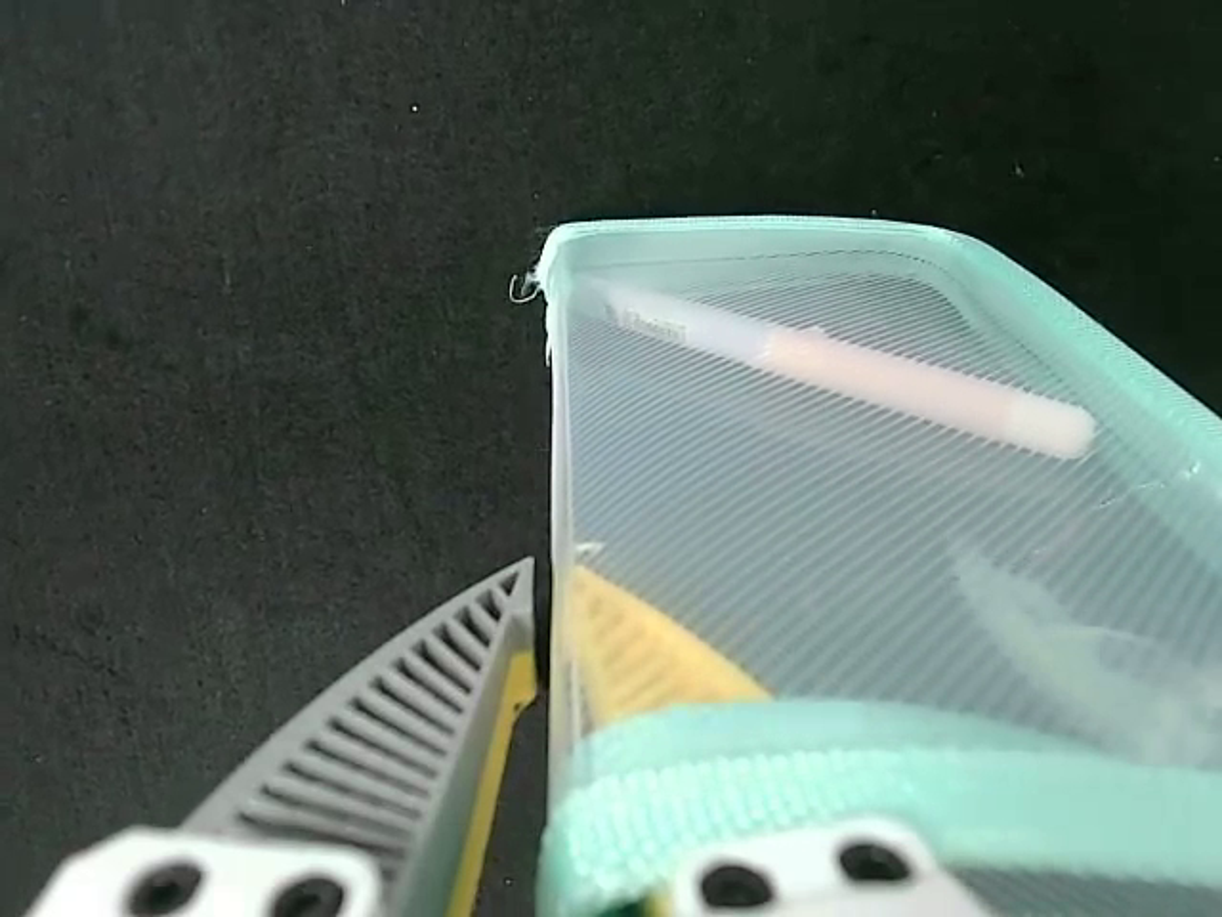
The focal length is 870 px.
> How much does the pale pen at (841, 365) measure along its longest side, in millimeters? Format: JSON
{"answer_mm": 108}
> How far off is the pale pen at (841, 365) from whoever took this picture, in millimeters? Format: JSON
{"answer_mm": 192}
